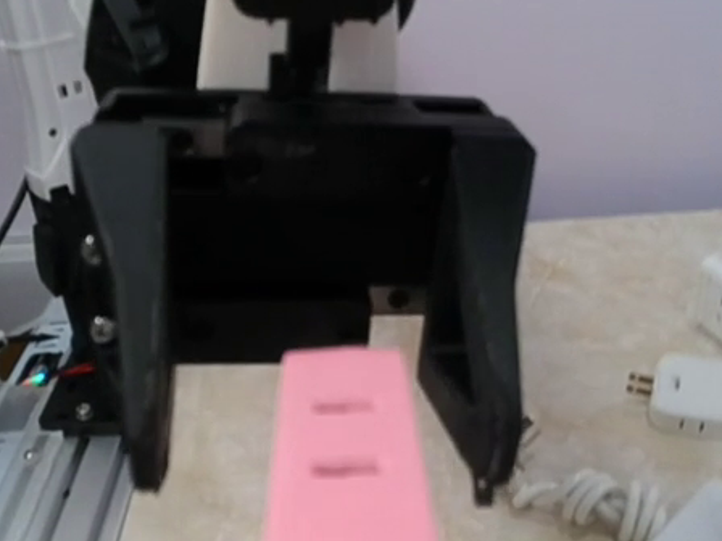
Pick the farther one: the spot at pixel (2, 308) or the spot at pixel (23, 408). the spot at pixel (2, 308)
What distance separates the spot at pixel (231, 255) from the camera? 20.2 cm
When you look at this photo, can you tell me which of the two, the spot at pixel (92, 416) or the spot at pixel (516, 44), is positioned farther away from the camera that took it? the spot at pixel (516, 44)
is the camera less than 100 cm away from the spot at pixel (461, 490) yes
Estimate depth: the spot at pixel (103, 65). 32.7 cm
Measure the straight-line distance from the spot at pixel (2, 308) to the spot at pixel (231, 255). 56.6 cm
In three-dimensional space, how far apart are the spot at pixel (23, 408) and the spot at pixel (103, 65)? 32.6 cm
